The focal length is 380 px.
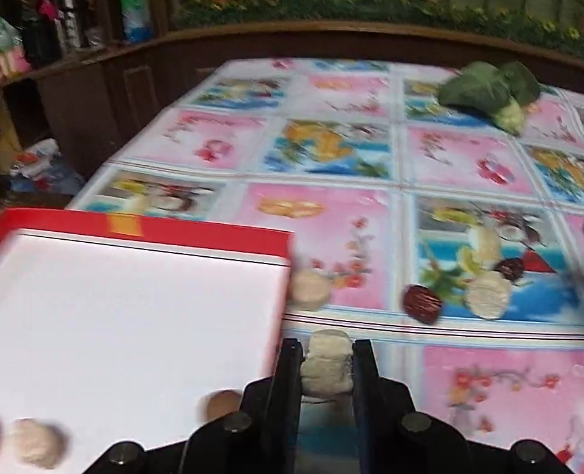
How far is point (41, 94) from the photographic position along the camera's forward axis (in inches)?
50.80

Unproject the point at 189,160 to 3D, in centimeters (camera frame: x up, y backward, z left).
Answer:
(7.9, -37.4, 10.7)

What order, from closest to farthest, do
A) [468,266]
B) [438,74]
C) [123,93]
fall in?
[468,266] < [438,74] < [123,93]

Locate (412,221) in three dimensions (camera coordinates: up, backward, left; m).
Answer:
(0.012, -0.282, -0.093)

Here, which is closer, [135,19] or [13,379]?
[13,379]

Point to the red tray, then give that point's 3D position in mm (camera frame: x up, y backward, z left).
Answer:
(202, 235), at (1, -247, 60)

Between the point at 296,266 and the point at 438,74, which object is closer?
the point at 296,266

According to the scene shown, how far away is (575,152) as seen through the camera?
38.0 cm

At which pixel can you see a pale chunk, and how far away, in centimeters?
[325, 363], 10.9 centimeters

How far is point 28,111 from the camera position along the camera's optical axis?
160.1 centimetres

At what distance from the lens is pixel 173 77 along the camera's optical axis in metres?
1.346

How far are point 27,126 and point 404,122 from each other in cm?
204.1

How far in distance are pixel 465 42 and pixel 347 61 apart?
76.5 centimetres

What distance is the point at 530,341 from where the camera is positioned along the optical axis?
0.190 m

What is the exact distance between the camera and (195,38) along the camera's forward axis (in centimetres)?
121.5

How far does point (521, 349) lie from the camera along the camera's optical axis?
0.187 metres

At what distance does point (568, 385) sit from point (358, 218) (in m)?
0.193

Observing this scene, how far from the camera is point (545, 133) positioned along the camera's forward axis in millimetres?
417

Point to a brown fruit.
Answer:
(222, 403)

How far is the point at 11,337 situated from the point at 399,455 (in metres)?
0.252
